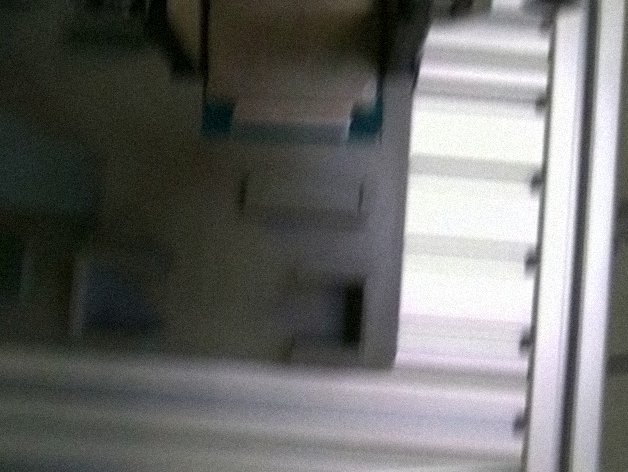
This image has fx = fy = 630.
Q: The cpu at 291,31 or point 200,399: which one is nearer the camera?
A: I'd say the cpu at 291,31.
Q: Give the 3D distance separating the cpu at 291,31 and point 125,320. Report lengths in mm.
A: Estimated: 190 mm.
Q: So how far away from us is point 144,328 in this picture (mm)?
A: Somewhere near 294 mm.
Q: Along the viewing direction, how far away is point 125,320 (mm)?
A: It's roughly 302 mm from the lens.
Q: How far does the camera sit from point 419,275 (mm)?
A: The depth is 306 mm.
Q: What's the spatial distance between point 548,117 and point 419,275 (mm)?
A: I'd say 102 mm.
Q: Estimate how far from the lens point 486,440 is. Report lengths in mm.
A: Around 300 mm.
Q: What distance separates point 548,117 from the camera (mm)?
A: Looks like 310 mm.
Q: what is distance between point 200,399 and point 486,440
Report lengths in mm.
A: My estimate is 140 mm.
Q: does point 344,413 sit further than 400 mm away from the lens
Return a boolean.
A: False
